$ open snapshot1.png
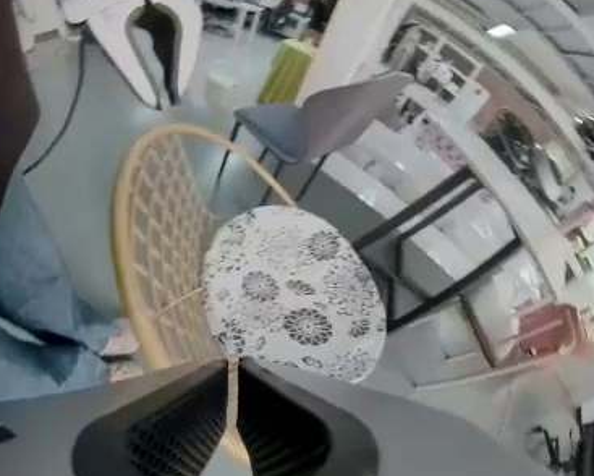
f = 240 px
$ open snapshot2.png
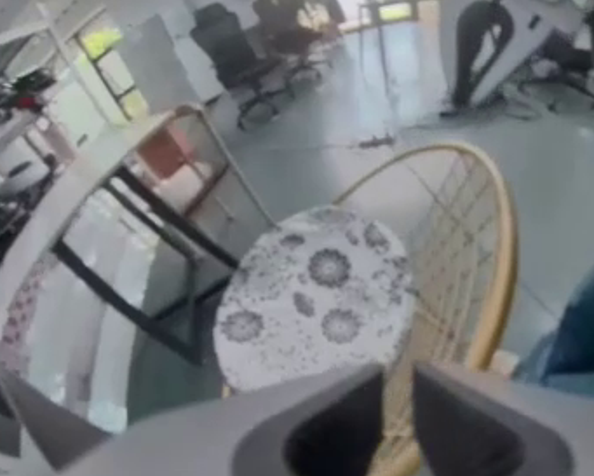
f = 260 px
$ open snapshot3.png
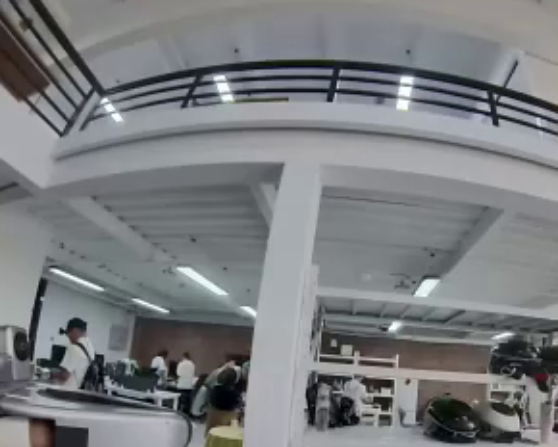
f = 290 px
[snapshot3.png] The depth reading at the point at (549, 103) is 208.9 centimetres.
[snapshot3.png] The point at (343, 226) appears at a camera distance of 292.3 centimetres.
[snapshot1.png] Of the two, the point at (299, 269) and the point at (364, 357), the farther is the point at (299, 269).
